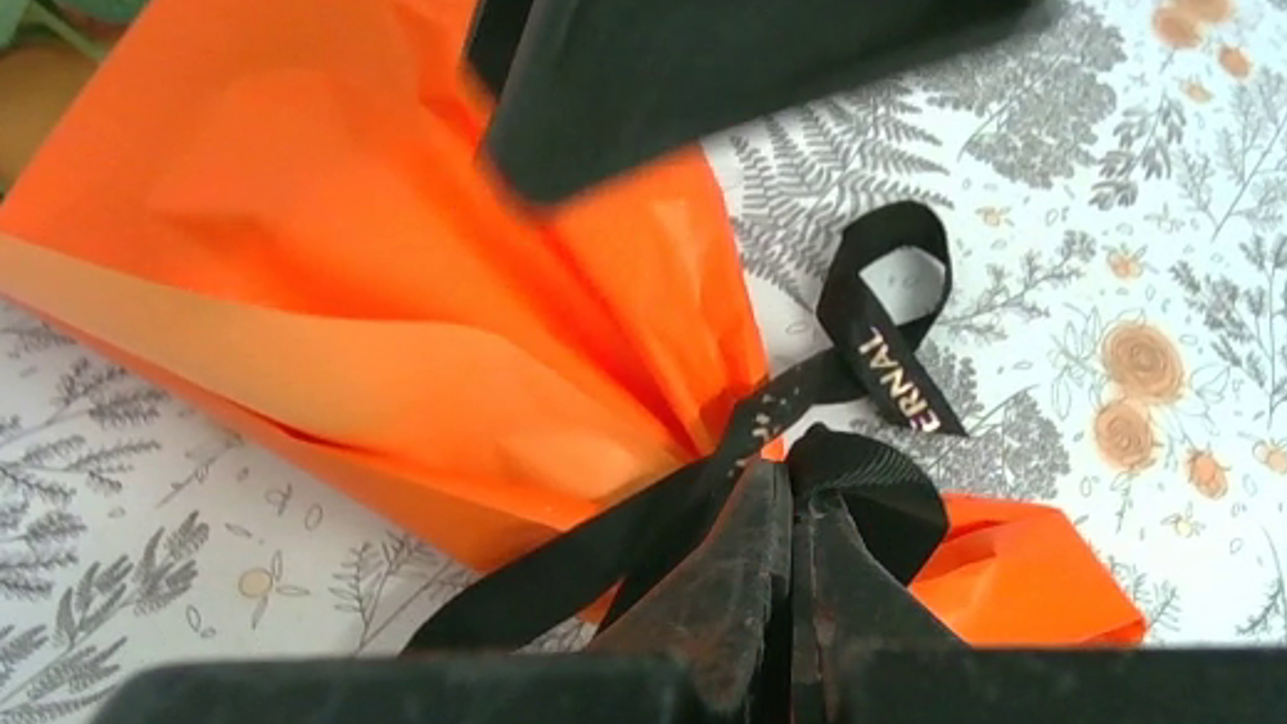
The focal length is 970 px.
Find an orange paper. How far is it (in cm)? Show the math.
Location: (261, 214)
Opposite edges: (145, 14), (709, 448)
Span in the image = √((709 - 145)² + (448 - 14)²) = 712 px
Physical span ≈ 22.6 cm
Distance = focal length × physical span / span in the image = 970 × 22.6 / 712 = 30.8 cm
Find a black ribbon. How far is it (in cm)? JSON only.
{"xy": [648, 531], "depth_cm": 28.5}
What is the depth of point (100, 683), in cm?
27.8
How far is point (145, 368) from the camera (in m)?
0.273
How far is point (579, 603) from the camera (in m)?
0.278
